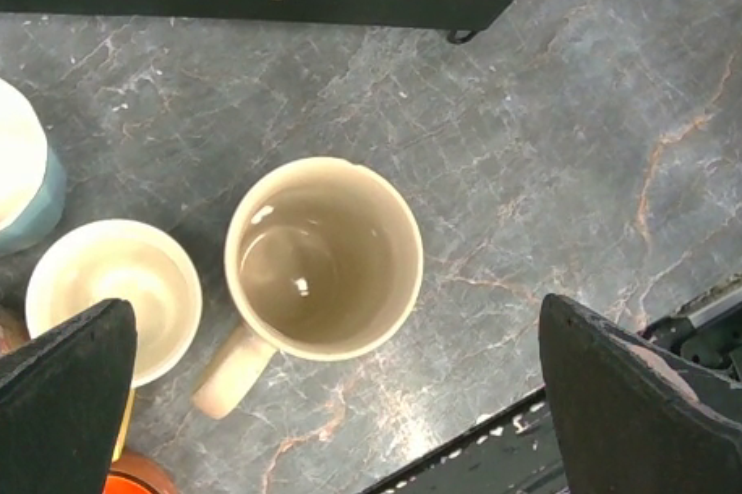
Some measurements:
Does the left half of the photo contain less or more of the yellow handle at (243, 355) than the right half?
more
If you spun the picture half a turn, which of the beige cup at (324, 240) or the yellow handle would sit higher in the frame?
the yellow handle
